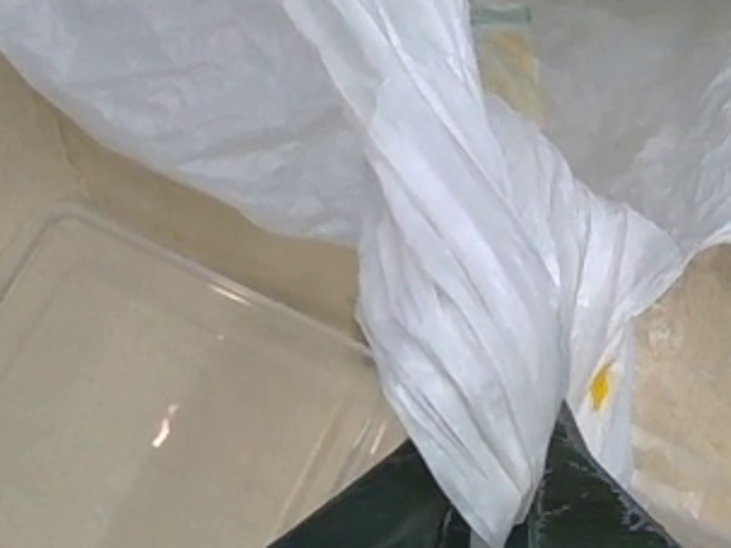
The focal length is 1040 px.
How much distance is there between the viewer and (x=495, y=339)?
0.109 metres

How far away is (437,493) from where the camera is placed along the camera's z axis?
0.096m

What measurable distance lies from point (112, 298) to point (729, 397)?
216mm

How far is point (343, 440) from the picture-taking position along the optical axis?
0.349 metres

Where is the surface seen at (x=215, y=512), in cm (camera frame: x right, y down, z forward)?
(-4.4, 7.4, 34.1)

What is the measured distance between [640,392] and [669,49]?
12.2cm

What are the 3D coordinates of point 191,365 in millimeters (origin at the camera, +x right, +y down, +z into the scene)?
(-53, 29, 346)

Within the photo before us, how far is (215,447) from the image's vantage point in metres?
0.344

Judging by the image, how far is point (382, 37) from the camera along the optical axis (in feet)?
0.394

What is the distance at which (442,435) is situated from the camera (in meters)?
0.103

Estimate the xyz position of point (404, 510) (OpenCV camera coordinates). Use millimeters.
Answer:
(4, 20, 92)

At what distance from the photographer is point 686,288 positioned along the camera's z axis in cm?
37.0

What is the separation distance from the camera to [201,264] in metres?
0.351

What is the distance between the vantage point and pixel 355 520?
9.1cm
